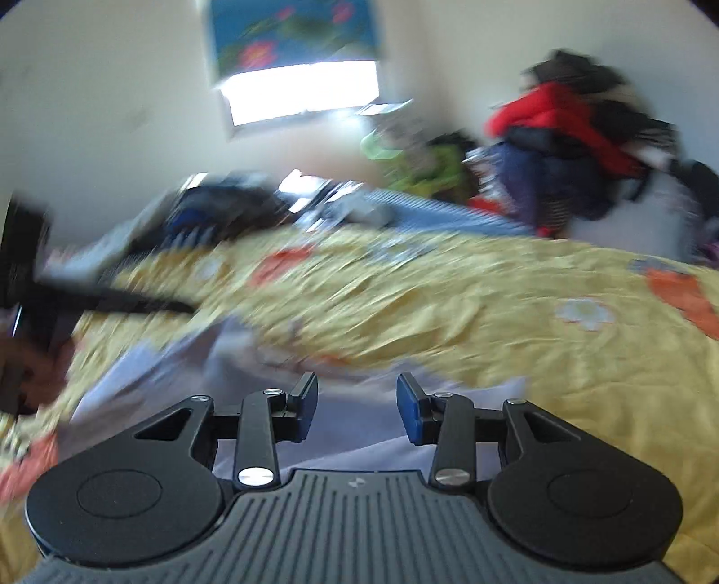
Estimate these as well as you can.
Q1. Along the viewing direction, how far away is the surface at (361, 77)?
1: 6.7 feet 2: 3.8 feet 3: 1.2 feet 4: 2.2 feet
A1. 1

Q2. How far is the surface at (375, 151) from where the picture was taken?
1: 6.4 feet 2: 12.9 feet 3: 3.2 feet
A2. 1

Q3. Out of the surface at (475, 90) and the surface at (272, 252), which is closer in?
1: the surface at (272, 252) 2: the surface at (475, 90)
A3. 1

